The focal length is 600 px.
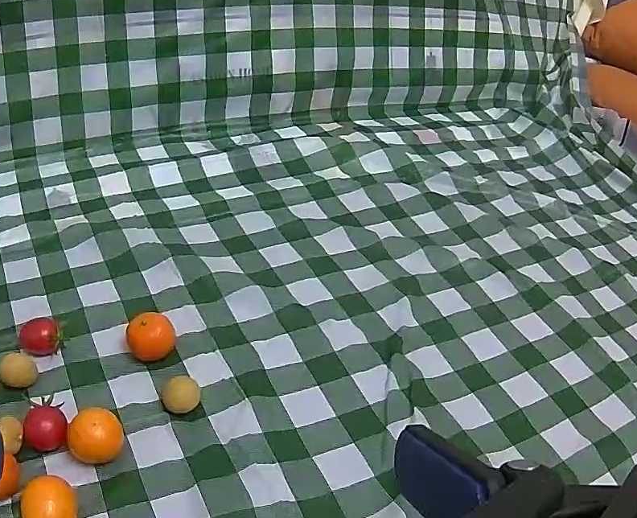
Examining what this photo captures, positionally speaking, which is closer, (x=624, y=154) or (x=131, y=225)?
(x=131, y=225)

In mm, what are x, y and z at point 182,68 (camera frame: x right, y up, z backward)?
(-160, 234, -698)

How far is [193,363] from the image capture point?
0.45 meters

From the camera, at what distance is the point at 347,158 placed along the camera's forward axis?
0.73m

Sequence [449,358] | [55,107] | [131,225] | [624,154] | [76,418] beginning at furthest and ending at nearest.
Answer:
[624,154] > [55,107] > [131,225] > [449,358] > [76,418]

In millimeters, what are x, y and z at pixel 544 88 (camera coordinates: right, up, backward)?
(388, 282, -938)

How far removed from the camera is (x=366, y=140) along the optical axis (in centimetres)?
77.2

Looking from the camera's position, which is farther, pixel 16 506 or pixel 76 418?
pixel 76 418

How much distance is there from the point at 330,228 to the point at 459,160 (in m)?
0.25

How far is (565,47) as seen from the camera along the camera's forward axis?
38.13 inches

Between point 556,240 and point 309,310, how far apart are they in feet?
1.06

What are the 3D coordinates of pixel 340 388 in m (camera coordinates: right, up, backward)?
(0.018, -0.098, -0.454)

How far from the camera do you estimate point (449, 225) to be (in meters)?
0.66

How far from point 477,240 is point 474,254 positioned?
0.099 ft

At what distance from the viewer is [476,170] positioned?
0.76 m

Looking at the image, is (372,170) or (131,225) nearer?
(131,225)

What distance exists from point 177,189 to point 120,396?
29.0cm

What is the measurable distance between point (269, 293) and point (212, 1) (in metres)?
0.39

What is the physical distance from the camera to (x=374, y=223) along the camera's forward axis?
645 mm

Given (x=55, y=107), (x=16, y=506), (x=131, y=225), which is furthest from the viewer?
(x=55, y=107)

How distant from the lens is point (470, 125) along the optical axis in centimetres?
87.1

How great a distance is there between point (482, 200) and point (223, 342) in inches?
15.15

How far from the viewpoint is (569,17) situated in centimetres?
99.4
